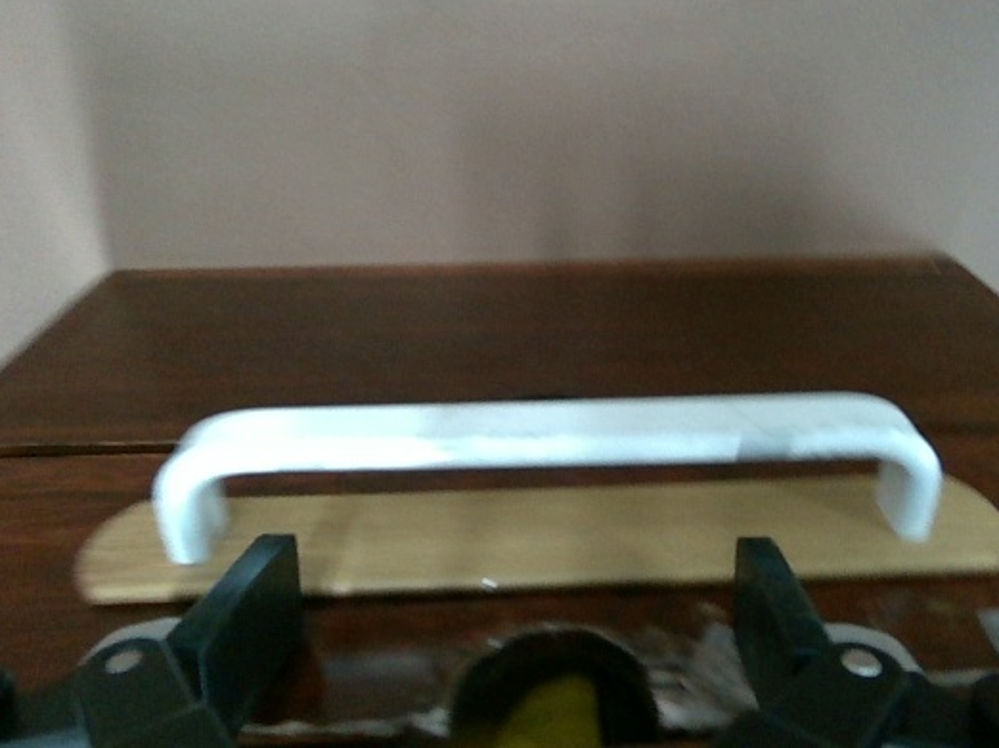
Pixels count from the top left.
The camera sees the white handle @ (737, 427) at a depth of 15.4 centimetres.
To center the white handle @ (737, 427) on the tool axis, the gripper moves 4.7 centimetres to the right and 3.6 centimetres up.
